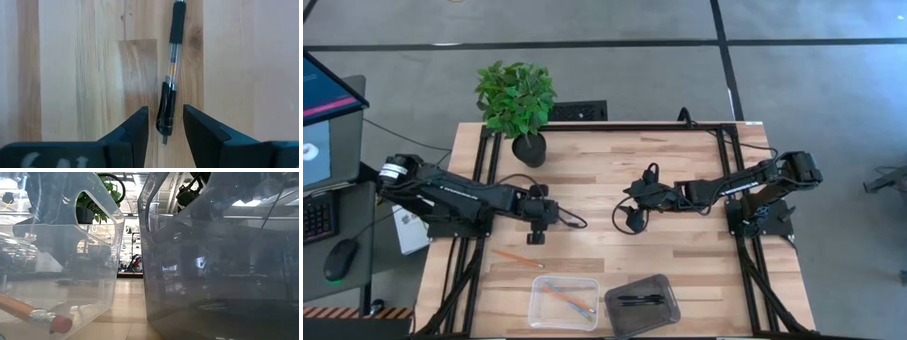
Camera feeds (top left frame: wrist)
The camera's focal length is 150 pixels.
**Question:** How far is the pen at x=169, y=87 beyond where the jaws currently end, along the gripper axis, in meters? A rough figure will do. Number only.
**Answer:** 0.04

